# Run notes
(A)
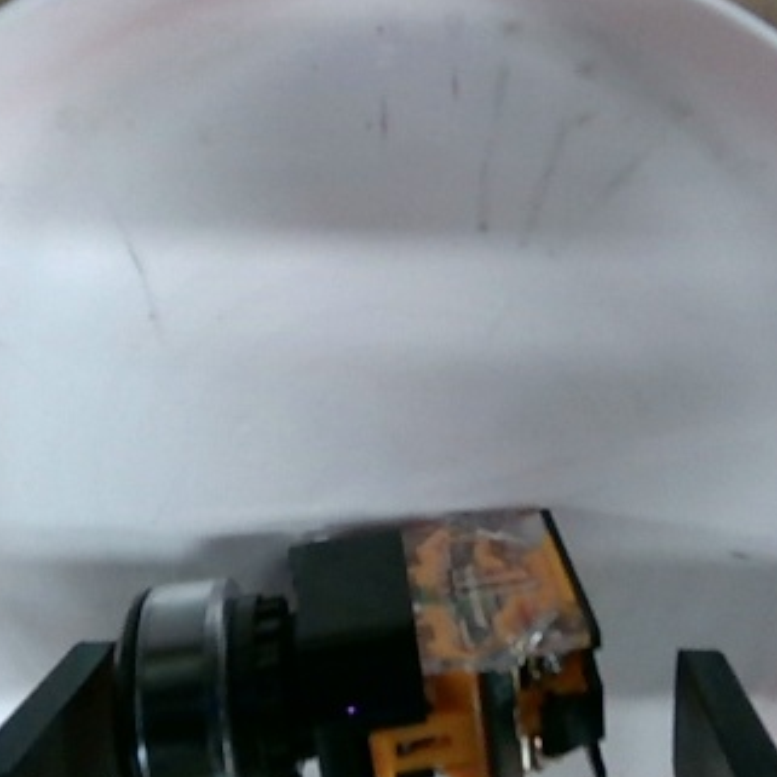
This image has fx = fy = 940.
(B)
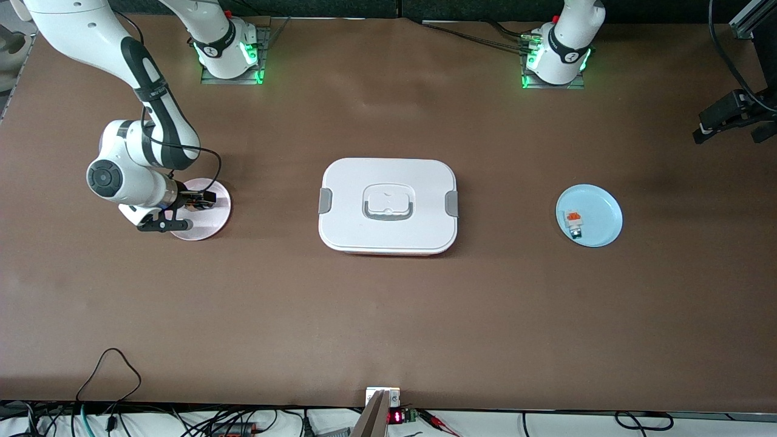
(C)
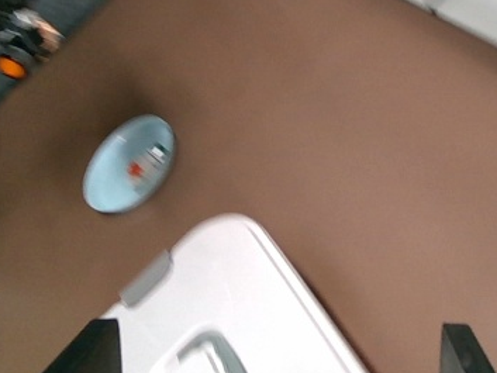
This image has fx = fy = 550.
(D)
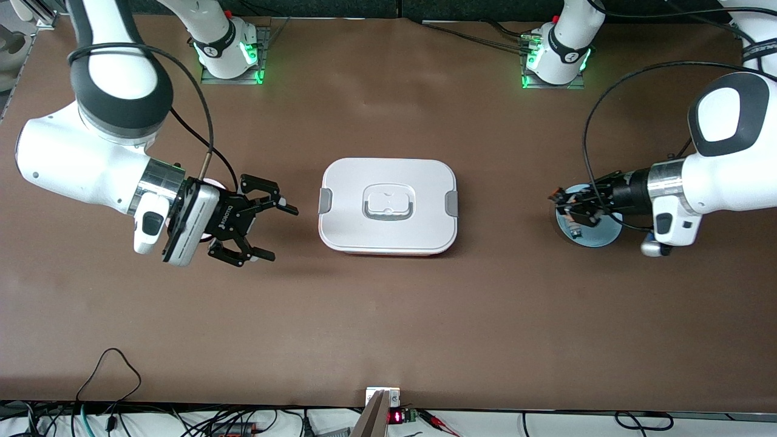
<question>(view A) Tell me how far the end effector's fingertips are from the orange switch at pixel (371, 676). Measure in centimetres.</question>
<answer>about 3.6 centimeters</answer>
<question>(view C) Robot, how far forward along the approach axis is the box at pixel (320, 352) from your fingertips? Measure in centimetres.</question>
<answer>about 22.9 centimeters</answer>
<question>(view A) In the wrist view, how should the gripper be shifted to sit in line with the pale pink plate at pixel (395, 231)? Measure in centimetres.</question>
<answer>left by 0.0 centimeters and up by 7.7 centimeters</answer>
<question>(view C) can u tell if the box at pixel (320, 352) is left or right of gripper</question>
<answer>right</answer>
